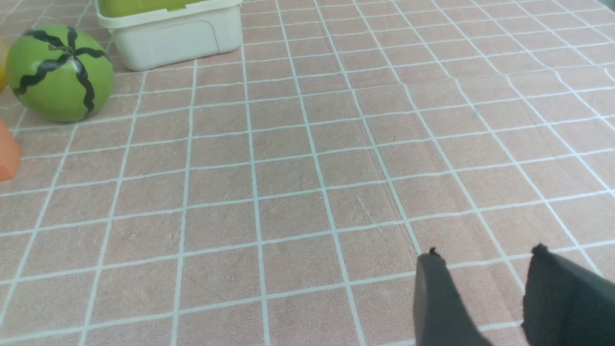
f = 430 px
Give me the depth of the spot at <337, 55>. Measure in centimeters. Roughly 47.9cm
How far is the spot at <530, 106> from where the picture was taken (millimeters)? Roughly 379mm
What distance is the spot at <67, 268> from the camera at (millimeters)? Roughly 286mm
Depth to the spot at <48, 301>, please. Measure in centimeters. Roughly 26.8cm
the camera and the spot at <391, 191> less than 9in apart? No
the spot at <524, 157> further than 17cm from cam Yes
